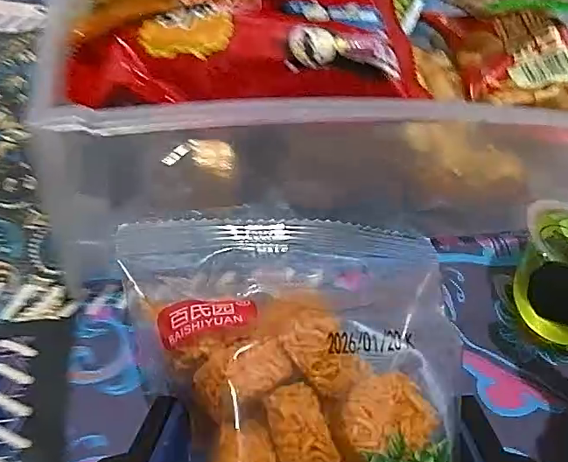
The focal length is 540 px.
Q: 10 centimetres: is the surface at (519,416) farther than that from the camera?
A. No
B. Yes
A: B. Yes
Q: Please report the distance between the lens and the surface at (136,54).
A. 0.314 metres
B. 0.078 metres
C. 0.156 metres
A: C. 0.156 metres
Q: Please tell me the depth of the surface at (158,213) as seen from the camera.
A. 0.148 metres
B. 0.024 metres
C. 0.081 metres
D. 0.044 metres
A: A. 0.148 metres
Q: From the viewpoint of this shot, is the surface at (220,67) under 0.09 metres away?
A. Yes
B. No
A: B. No
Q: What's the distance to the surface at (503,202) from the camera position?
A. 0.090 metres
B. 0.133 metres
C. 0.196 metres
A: C. 0.196 metres
